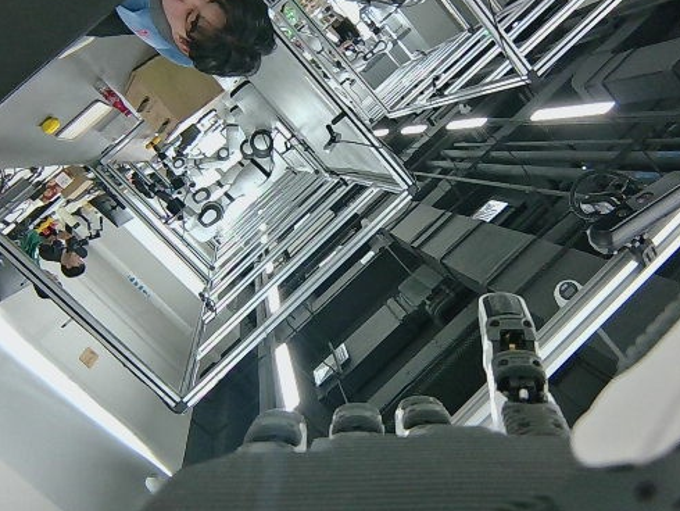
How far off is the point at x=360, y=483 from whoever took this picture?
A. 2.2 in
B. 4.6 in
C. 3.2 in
C.
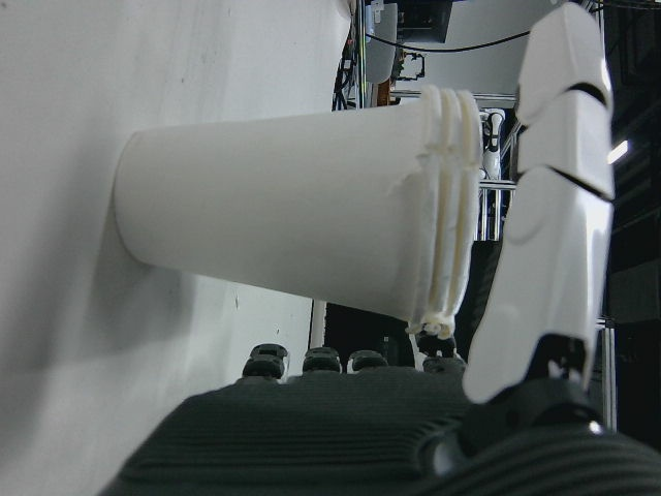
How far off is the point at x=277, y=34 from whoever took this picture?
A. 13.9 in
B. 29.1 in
A.
